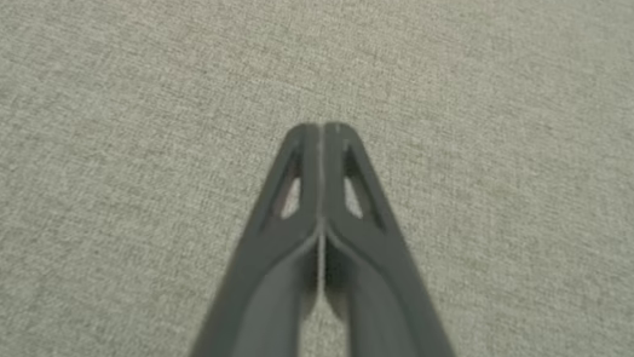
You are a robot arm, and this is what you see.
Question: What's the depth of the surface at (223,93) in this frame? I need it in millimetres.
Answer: I'd estimate 193 mm.

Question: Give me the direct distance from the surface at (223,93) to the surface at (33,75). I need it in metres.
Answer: Straight line: 0.059 m.

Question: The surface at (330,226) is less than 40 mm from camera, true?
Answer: nope

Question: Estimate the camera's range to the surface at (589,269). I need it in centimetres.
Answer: Around 19.8 cm.

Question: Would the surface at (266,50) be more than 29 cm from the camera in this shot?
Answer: nope

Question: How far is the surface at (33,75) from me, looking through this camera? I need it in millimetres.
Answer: It's roughly 176 mm from the lens.

